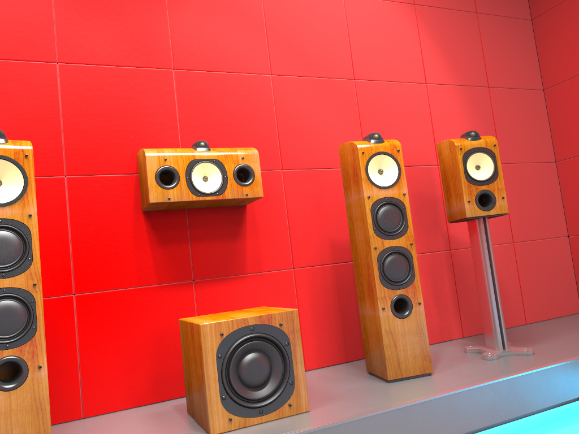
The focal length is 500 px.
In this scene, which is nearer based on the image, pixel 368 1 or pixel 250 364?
pixel 250 364

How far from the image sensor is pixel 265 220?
96.8 inches

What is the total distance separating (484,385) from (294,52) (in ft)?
6.01

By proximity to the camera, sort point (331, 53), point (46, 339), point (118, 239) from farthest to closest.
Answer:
point (331, 53)
point (118, 239)
point (46, 339)

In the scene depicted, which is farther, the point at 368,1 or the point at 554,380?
the point at 368,1

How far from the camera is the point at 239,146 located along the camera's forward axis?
2.46m

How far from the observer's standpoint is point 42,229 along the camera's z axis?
2.06 metres

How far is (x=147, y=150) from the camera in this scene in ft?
6.80

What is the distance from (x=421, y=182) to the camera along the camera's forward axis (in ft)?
9.43

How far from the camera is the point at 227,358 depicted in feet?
5.46

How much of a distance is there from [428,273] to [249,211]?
1100 millimetres

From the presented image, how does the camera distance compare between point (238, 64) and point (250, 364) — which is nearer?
point (250, 364)

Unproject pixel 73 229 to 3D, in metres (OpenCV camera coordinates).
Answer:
(-0.91, 0.05, 2.11)

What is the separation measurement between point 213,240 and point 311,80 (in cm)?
102

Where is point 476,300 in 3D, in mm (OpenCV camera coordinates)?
(1087, 489, 2918)

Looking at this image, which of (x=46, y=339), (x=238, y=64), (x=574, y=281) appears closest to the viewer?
(x=46, y=339)

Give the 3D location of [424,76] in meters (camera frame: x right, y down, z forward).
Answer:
(0.81, -0.84, 3.00)

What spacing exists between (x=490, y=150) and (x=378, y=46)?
3.15 feet

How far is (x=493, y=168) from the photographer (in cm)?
234

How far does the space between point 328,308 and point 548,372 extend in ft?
3.28

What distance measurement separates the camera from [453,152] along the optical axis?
93.5 inches

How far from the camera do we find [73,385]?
2026mm

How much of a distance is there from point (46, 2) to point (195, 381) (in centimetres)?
173
